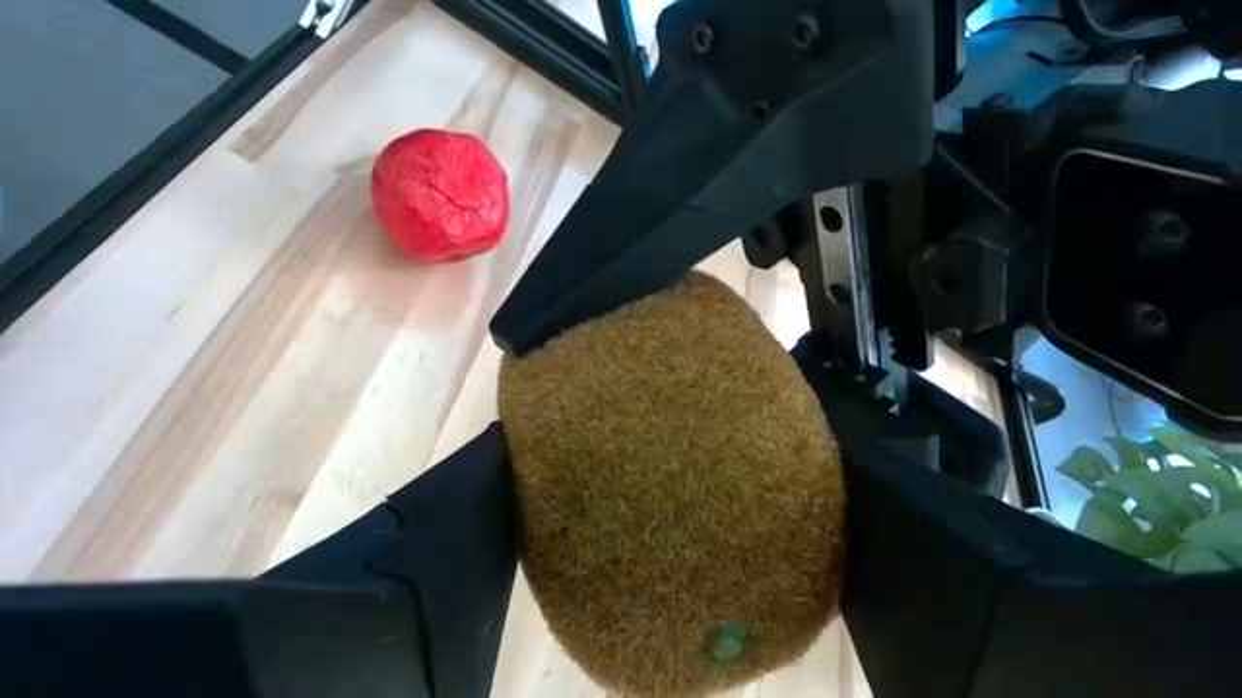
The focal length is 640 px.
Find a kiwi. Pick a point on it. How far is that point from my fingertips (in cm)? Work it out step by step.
Where the fingertips would meet: at (680, 451), depth ≈ 10.9 cm
Kiwi: at (680, 477), depth ≈ 8.4 cm
Ahead = object depth - fingertip depth = 8.4 - 10.9 = -2.5 cm
Right of the fingertips ≈ -0.2 cm
Down from the fingertips ≈ -0.1 cm
Straight-line distance = √(ahead² + right² + down²) = √((-2.5)² + (-0.2)² + (-0.1)²) = 2.5 cm
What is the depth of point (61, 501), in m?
0.25
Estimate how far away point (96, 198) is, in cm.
31.0
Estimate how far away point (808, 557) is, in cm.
8.3
